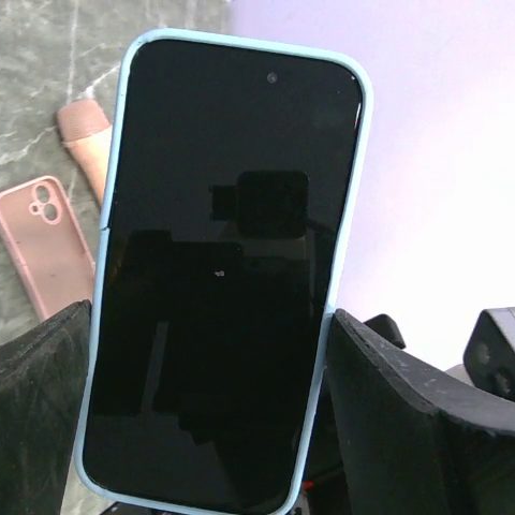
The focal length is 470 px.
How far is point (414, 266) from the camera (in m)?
0.740
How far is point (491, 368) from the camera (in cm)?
20.5
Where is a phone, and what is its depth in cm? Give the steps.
Pixel: (240, 128)
Edge pixels: (97, 259), (335, 293)
Apparent size = √((335 − 97)² + (293 − 259)²) = 240 px
Real size ≈ 7.1 cm
Depth = focal length × real size ÷ apparent size = 470 × 7.1 ÷ 240 = 13.9 cm
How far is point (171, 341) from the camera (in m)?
0.141
